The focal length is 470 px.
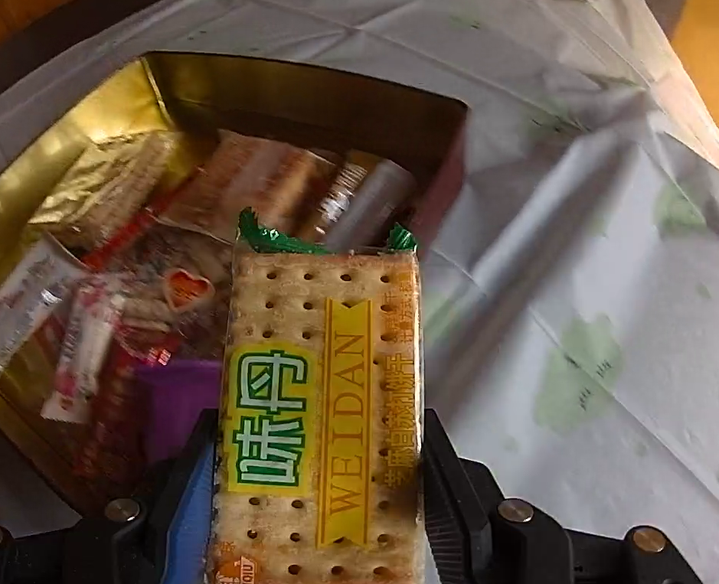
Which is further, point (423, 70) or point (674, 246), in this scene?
point (423, 70)

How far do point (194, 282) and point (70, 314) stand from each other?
0.252 ft

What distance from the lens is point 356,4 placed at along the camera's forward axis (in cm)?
43.2

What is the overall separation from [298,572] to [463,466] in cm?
4.3

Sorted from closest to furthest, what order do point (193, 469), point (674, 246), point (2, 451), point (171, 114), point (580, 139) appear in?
point (193, 469)
point (2, 451)
point (674, 246)
point (580, 139)
point (171, 114)

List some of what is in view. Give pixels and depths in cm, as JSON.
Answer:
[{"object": "tin", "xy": [37, 189], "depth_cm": 28.7}, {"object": "green-edged cracker packet", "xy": [312, 327], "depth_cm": 11.1}]

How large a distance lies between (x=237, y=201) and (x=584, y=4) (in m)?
0.487

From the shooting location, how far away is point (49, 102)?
397 millimetres

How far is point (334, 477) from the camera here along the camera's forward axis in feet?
0.321

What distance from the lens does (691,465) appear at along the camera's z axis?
0.190 metres

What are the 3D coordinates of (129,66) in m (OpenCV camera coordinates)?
(-0.183, -0.185, 0.319)

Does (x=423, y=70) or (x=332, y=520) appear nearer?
(x=332, y=520)

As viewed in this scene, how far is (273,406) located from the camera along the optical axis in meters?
0.103

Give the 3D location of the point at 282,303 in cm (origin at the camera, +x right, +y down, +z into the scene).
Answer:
(-1.8, 0.3, 11.2)

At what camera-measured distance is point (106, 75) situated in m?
0.410

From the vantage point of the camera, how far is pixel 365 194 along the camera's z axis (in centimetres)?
24.4

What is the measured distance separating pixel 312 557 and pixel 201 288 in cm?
17.2

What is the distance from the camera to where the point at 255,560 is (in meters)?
0.089
